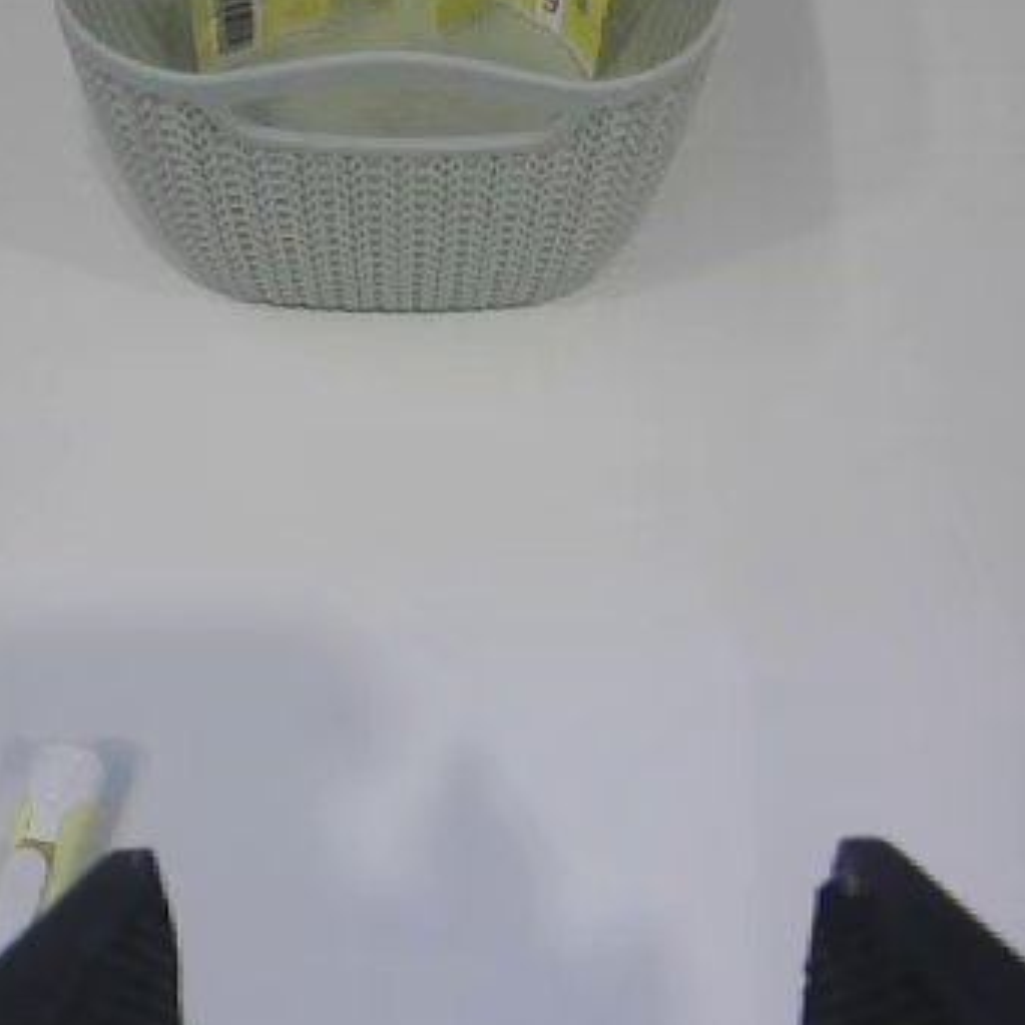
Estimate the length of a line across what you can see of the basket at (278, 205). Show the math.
Physical size ~ 13.2 cm
Edges: (94, 112), (689, 112)
Size in pixels = 689 - 94 = 595 px
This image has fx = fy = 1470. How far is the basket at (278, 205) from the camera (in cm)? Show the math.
Distance from the camera = focal length * physical size / size in pixels = 1470 * 13.2 / 595 = 32.6 cm
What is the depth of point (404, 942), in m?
0.313
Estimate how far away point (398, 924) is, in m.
0.315
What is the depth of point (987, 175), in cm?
42.2
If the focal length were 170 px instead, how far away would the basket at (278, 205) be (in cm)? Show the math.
Distance from the camera = focal length * physical size / size in pixels = 170 * 13.2 / 595 = 3.8 cm
